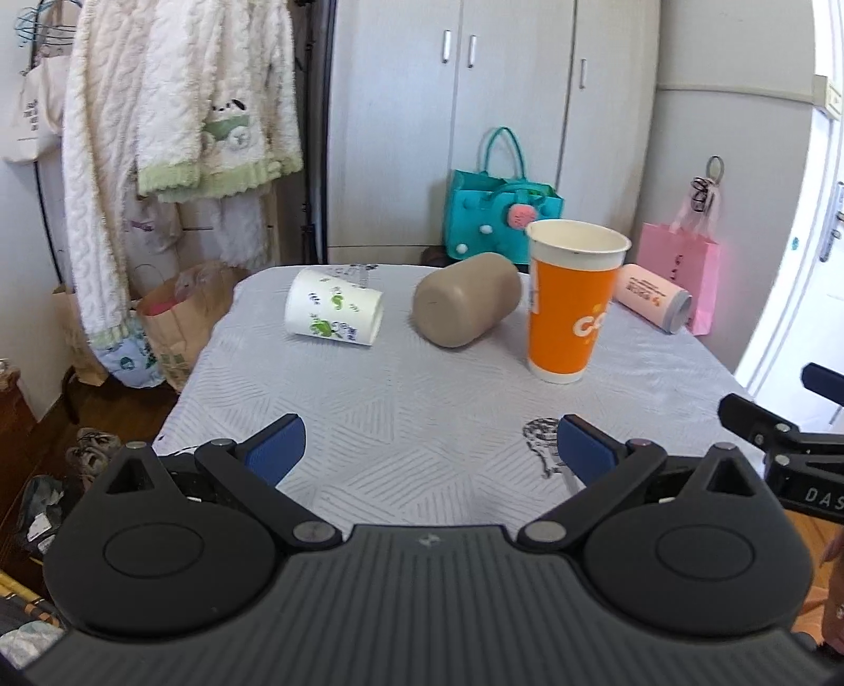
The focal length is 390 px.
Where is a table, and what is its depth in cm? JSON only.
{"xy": [396, 422], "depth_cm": 28.9}
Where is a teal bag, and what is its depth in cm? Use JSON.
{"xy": [499, 219], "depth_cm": 93.3}
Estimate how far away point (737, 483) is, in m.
0.068
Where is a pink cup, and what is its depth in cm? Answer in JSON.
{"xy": [654, 296], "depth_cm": 44.9}
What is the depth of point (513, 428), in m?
0.292
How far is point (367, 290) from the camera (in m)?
0.358
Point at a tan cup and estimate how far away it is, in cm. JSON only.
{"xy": [467, 299], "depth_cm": 35.2}
